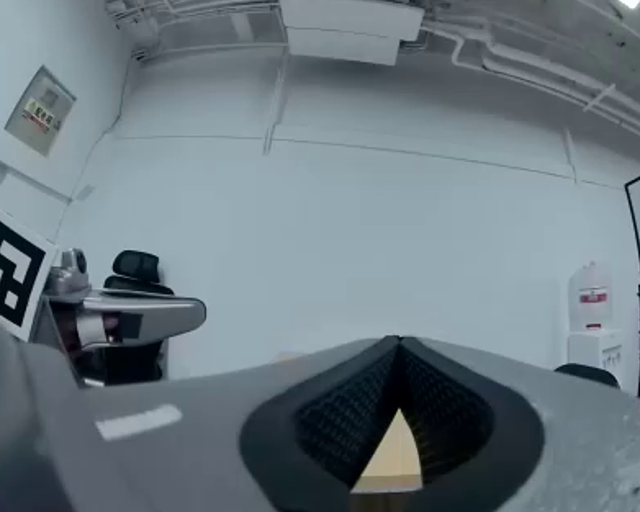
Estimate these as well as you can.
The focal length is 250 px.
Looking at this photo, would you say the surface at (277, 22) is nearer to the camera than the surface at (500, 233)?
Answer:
nope
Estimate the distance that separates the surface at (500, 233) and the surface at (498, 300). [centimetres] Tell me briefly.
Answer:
Roughly 44 cm.
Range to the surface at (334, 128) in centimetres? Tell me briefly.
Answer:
Roughly 160 cm.
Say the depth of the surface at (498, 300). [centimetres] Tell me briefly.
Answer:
125 cm, roughly.
